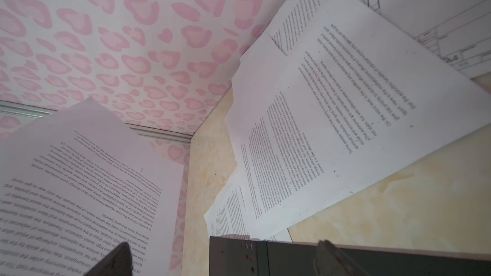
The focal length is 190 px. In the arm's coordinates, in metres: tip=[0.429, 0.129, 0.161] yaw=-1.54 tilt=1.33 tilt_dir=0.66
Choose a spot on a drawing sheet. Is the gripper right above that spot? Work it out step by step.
Drawing sheet: pixel (442, 7)
Going straight down, the gripper lands at: (395, 245)
Gap right in the picture ≈ 0.083 m
Gap up in the picture ≈ 0.150 m
Picture right, in the arm's axes = (cos(yaw), sin(yaw)) = (cos(-1.54), sin(-1.54)) = (0.031, -1.000)
Picture up, in the arm's axes = (-sin(yaw), cos(yaw)) = (1.000, 0.031)
Move = gap right × picture right + gap up × picture up = 0.083 × (0.031, -1.000) + 0.150 × (1.000, 0.031) = (0.153, -0.078) m
Goal = tip + move = (0.429, 0.129) + (0.153, -0.078) = (0.582, 0.051) m
Distance to move = √(0.153² + (-0.078)²) = 0.172 m
Lined up (within 0.02 m)? 0.172 ≥ 0.02, so no
